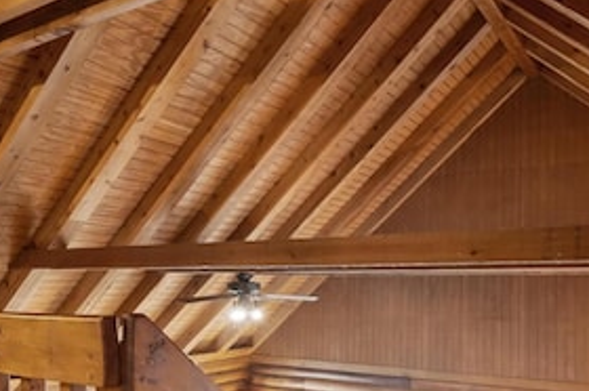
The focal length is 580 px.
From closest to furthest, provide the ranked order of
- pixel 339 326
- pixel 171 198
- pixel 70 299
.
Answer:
pixel 171 198, pixel 70 299, pixel 339 326

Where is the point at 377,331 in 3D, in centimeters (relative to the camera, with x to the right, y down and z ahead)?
(110, 179, 741)

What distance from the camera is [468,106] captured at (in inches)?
242

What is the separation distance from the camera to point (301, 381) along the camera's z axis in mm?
8134

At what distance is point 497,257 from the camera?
334 centimetres

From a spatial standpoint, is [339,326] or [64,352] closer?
[64,352]

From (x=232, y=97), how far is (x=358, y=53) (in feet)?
3.45

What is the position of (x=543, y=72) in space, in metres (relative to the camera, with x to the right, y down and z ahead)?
(2.67, -1.29, 6.21)

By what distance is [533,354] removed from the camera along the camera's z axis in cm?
626

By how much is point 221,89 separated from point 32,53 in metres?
1.26

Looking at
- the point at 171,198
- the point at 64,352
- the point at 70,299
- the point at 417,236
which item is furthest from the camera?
the point at 70,299

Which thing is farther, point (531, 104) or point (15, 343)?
point (531, 104)

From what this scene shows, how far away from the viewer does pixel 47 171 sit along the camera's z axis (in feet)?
14.8

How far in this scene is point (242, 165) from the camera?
524 cm

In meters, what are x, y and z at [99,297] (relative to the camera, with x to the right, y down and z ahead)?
(-1.96, 1.08, 6.21)

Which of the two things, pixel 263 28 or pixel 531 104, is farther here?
pixel 531 104

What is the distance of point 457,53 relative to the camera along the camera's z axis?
5152 mm

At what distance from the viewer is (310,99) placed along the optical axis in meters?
4.73

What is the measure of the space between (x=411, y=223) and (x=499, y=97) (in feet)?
5.80

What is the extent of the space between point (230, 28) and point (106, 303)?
3616 mm

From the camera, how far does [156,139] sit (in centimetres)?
467

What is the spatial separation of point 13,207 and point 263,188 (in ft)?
6.92

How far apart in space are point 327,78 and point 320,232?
2699 millimetres
